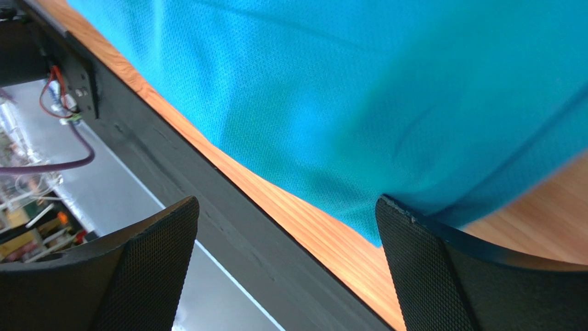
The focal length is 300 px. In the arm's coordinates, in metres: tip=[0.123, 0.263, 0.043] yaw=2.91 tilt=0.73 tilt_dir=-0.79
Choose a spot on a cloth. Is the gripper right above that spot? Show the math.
Cloth: pixel (409, 99)
Where the gripper would land: (298, 191)
Offset right in the image ≈ 0.044 m
Offset up in the image ≈ 0.054 m
Image right, in the arm's axes = (cos(yaw), sin(yaw)) = (cos(2.91), sin(2.91)) = (-0.973, 0.230)
Image up, in the arm's axes = (-sin(yaw), cos(yaw)) = (-0.230, -0.973)
Move = offset right * image right + offset up * image up = 0.044 * (-0.973, 0.230) + 0.054 * (-0.230, -0.973) = (-0.055, -0.042) m
New position = tip + move = (0.123, 0.263) + (-0.055, -0.042) = (0.068, 0.221) m
Length of the move = sqrt((-0.055)^2 + (-0.042)^2) = 0.069 m
Lined up (within 0.02 m)? 0.069 >= 0.02, so no
